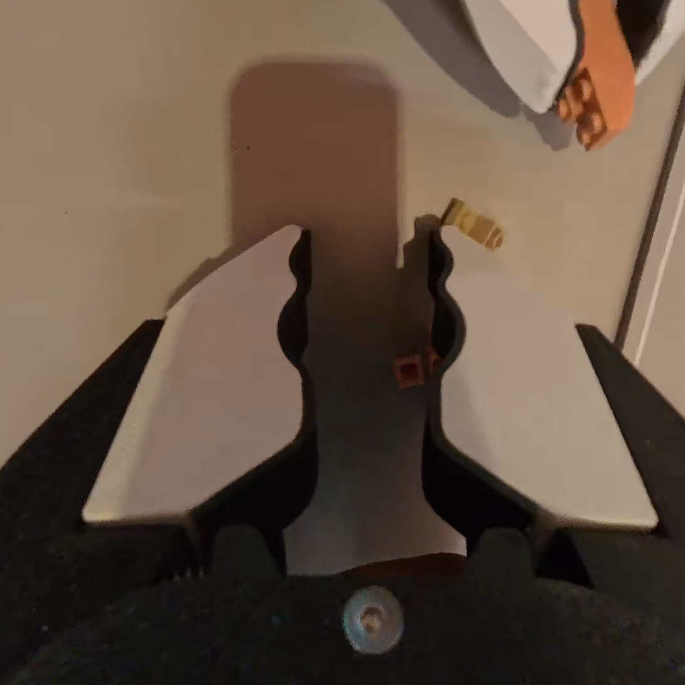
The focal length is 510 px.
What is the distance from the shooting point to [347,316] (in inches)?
5.85

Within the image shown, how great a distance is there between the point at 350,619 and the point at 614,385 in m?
0.054

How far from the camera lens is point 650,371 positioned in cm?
14.6

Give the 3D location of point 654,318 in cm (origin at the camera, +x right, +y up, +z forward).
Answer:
(9.1, 0.7, 14.3)

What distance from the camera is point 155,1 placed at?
0.436 feet

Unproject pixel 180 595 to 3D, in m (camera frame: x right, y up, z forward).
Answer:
(-0.016, -0.025, 0.056)

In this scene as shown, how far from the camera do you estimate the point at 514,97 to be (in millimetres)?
134

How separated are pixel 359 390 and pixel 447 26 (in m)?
0.107

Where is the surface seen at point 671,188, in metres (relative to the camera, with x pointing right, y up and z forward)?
(0.094, 0.044, 0.134)

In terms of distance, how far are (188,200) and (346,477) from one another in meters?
0.093

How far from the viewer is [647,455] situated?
0.071 metres

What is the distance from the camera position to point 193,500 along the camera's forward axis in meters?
0.069

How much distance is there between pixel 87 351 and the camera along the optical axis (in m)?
0.153

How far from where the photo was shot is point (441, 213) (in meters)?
0.142

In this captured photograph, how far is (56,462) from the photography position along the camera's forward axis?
0.241ft
